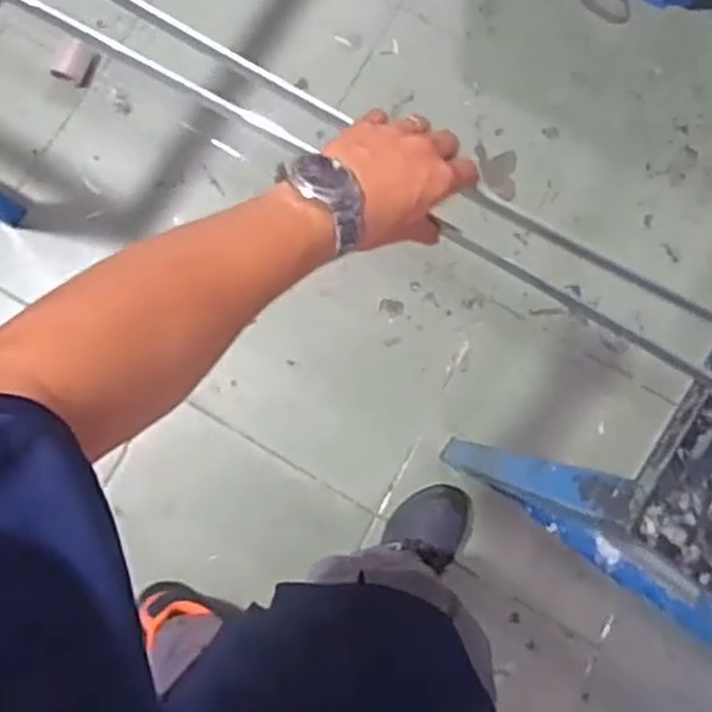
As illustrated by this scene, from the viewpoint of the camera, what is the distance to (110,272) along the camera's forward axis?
38.6 cm

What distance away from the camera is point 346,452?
4.727 ft

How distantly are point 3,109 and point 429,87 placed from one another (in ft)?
2.527

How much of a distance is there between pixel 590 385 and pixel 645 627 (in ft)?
1.265

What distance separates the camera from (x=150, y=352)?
1.290ft

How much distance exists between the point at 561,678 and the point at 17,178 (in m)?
1.224

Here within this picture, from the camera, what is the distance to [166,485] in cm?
138.1

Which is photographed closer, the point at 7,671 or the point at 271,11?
the point at 7,671

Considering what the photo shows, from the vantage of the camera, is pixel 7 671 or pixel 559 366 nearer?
pixel 7 671

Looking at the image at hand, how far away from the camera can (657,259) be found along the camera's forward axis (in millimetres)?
1486

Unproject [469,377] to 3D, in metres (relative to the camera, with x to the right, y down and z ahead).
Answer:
(0.194, 0.025, 1.450)

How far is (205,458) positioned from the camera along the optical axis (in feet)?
4.616

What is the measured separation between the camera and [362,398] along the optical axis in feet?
4.729

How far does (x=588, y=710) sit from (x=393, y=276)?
74.5 centimetres

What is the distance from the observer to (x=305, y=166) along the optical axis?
489mm

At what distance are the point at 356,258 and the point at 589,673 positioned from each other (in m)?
0.760

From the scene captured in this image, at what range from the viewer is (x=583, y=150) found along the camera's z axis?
4.787ft

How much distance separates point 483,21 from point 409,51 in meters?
0.174

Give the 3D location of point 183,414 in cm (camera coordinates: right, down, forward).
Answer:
(-28.7, 8.5, 141.5)

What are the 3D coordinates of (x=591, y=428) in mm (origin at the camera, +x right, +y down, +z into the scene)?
(400, 108, 1458)
